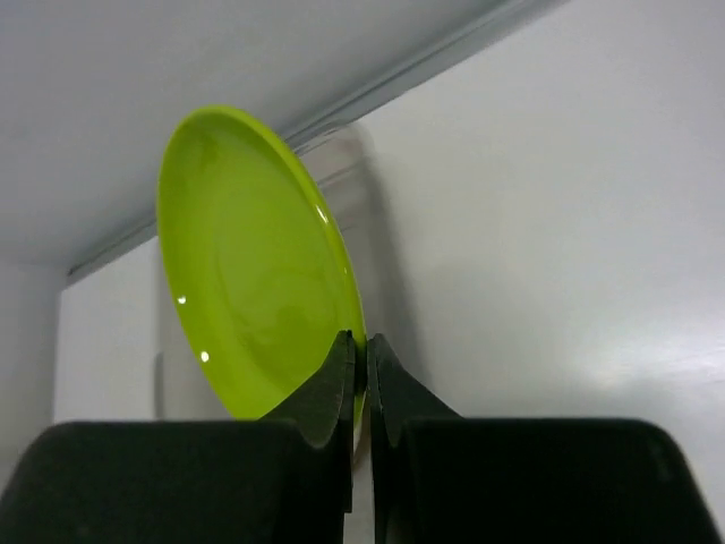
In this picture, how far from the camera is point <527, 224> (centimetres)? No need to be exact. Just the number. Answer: 41
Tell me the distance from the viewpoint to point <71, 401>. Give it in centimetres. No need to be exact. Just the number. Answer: 73
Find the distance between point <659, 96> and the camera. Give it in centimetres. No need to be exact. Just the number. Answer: 38
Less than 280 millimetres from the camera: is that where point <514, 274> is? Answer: No.
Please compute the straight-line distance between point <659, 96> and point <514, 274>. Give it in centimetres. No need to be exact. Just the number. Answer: 19
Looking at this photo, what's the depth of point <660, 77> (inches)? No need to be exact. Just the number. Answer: 15
